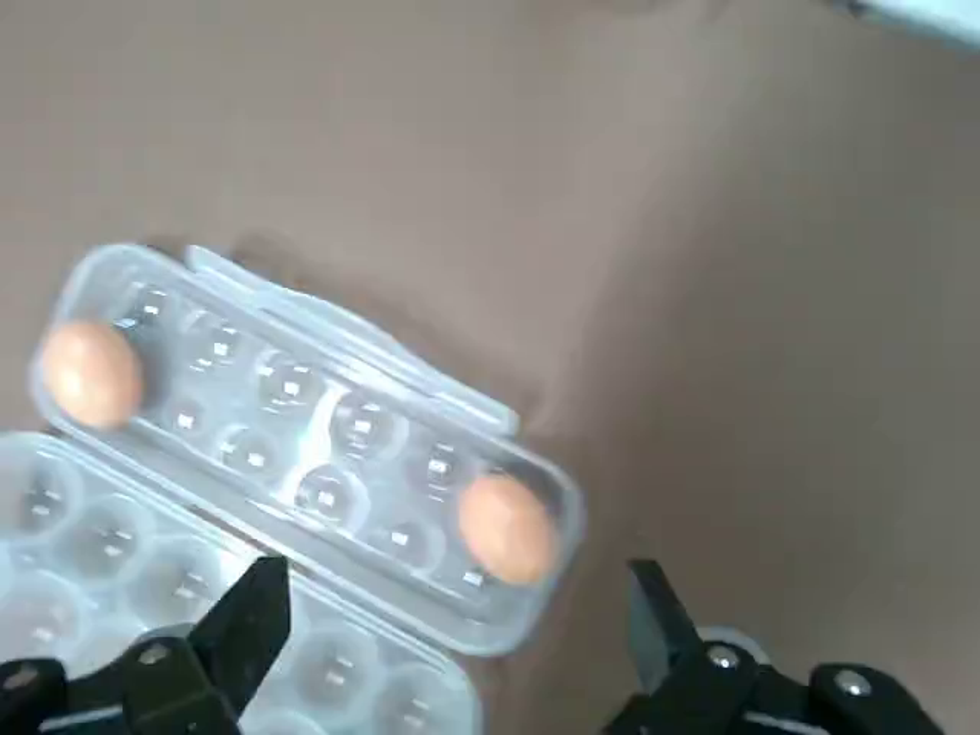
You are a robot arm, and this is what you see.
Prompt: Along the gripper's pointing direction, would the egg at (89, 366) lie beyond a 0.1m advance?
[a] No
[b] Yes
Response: [b]

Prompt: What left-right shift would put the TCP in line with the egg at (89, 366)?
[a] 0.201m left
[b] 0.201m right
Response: [a]

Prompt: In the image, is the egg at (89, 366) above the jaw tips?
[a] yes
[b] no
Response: [a]

